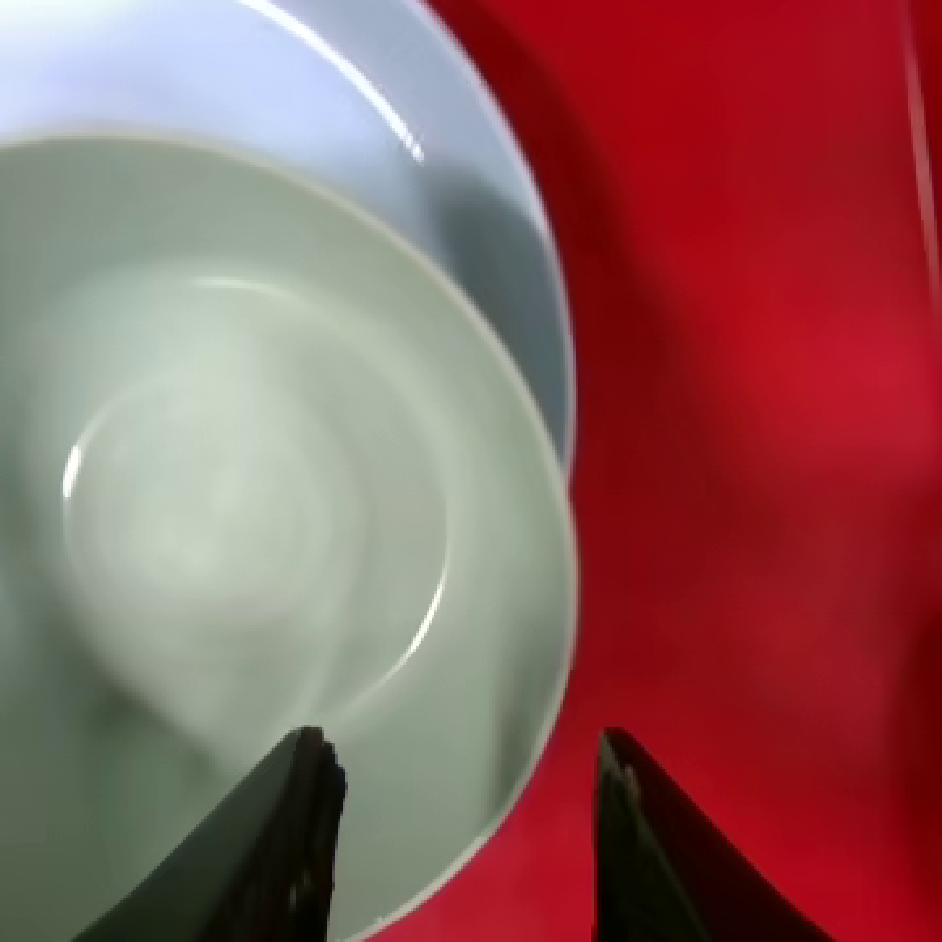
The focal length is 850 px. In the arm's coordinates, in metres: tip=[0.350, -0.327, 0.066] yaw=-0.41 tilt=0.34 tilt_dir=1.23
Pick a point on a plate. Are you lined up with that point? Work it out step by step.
Plate: pixel (412, 158)
Where the gripper would land: (467, 649)
Gap right in the image ~ -0.011 m
Gap up in the image ~ 0.080 m
Image right, in the arm's axes = (cos(yaw), sin(yaw)) = (cos(-0.41), sin(-0.41)) = (0.917, -0.399)
Image up, in the arm's axes = (-sin(yaw), cos(yaw)) = (0.399, 0.917)
Move = gap right * image right + gap up * image up = -0.011 * (0.917, -0.399) + 0.080 * (0.399, 0.917) = (0.022, 0.078) m
Goal = tip + move = (0.350, -0.327) + (0.022, 0.078) = (0.372, -0.249) m
Distance to move = sqrt(0.022**2 + 0.078**2) = 0.081 m
Lined up (within 0.02 m)? 0.081 >= 0.02, so no
